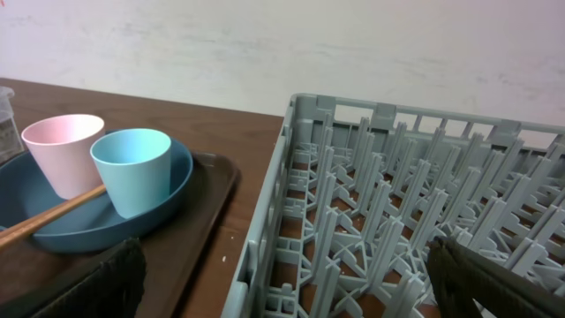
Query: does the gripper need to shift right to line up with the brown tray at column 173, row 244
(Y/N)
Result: N
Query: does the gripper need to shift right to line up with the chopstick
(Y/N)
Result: N
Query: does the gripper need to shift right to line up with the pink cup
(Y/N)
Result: N
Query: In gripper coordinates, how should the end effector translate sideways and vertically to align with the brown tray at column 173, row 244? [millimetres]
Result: 114 mm left, 138 mm down
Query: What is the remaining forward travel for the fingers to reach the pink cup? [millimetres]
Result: Approximately 194 mm
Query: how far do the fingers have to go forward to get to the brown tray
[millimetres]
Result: Approximately 165 mm
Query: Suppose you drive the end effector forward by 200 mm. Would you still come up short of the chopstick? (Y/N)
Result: N
